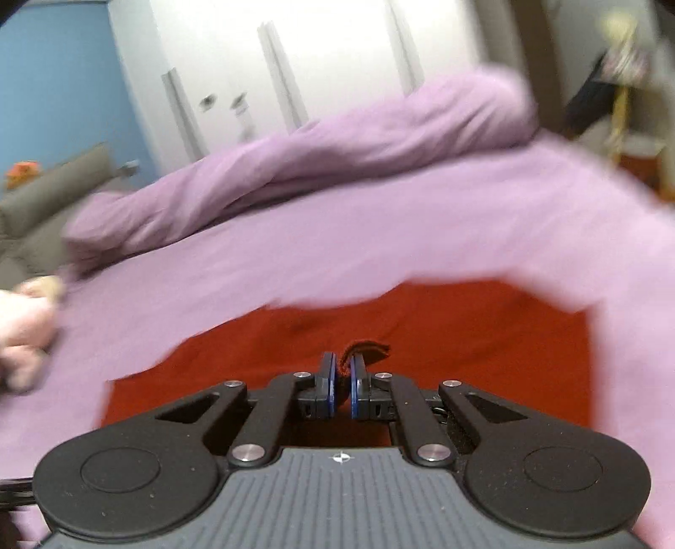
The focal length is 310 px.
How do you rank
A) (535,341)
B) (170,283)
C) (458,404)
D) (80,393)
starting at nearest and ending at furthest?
(458,404) < (535,341) < (80,393) < (170,283)

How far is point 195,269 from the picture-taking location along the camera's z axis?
0.595 metres

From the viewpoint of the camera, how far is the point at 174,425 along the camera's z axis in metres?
0.060

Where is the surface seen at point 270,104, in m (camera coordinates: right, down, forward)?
(-0.476, -1.219, 1.818)

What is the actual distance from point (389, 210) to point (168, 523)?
21.37 inches

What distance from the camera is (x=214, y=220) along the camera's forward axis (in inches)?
32.62

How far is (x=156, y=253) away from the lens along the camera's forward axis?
32.02 inches

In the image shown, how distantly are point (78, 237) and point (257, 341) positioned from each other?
0.984 meters

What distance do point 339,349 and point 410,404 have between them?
21.3 cm

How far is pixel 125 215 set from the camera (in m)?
0.843

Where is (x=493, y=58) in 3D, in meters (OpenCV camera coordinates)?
(1.700, -2.547, 2.506)

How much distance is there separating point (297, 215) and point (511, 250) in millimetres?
452

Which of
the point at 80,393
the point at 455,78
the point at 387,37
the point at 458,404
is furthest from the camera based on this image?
the point at 387,37

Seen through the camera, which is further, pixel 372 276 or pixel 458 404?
pixel 372 276

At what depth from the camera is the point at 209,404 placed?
0.078m

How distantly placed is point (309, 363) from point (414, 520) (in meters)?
0.250

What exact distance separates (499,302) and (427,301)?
0.072 m

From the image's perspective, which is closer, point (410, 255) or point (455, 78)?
point (410, 255)

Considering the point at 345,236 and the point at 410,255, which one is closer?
the point at 410,255

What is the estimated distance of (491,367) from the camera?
0.218 m

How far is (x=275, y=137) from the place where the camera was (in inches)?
30.08

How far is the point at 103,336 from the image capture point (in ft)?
1.599

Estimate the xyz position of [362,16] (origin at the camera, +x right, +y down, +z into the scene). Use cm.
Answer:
(13.0, -167.2, 140.6)
